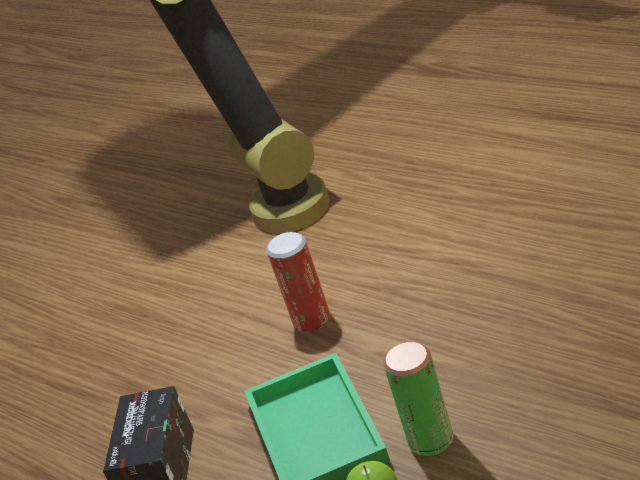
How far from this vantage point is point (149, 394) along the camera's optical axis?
4.743 ft

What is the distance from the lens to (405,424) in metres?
1.327

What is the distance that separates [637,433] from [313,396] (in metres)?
0.399

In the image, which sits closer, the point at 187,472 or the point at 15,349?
the point at 187,472

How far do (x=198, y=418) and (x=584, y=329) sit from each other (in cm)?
49.4

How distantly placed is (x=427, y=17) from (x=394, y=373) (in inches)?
44.69

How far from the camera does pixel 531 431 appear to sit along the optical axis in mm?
1339

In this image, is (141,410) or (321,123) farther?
(321,123)

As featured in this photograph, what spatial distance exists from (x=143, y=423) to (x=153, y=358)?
0.762 ft

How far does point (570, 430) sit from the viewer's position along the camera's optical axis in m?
1.325

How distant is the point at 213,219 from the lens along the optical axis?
6.159 feet

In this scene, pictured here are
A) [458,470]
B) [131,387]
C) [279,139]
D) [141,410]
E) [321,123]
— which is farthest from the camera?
[321,123]

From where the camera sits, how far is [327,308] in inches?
62.45

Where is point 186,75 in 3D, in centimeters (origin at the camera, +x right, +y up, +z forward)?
(-26.2, 32.3, 233.0)

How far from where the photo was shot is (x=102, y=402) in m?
1.583

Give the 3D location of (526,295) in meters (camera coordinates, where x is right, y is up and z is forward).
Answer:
(0.266, -0.072, 1.530)

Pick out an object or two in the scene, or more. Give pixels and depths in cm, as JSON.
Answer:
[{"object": "tray", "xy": [315, 423], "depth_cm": 143.8}, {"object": "can", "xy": [418, 398], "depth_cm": 129.2}]

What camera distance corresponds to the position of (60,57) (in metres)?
2.571
